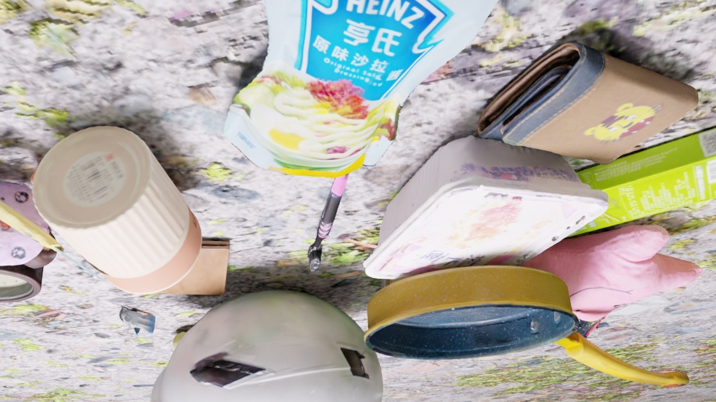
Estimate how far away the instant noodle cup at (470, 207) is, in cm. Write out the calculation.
Edge pixels: (380, 225), (608, 197)
Actual span across the line of sight ~ 18.5 cm
Span in pixels = sqrt((608 - 380)**2 + (225 - 197)**2) = 230 px
Focal length ~ 610 px
Depth = focal length * actual span / span in pixels = 610 * 18.5 / 230 = 49.1 cm
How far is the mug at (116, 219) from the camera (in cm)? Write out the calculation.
Edge pixels: (55, 144), (187, 274)
Actual span across the line of sight ~ 13.1 cm
Span in pixels = sqrt((187 - 55)**2 + (274 - 144)**2) = 185 px
Depth = focal length * actual span / span in pixels = 610 * 13.1 / 185 = 43.2 cm
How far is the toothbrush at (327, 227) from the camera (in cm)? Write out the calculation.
Edge pixels: (342, 175), (310, 270)
Actual span across the line of sight ~ 8.9 cm
Span in pixels = sqrt((342 - 310)**2 + (270 - 175)**2) = 100 px
Depth = focal length * actual span / span in pixels = 610 * 8.9 / 100 = 54.3 cm
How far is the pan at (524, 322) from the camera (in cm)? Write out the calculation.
Edge pixels: (364, 340), (686, 375)
Actual span across the line of sight ~ 31.9 cm
Span in pixels = sqrt((686 - 364)**2 + (375 - 340)**2) = 324 px
Depth = focal length * actual span / span in pixels = 610 * 31.9 / 324 = 60.1 cm
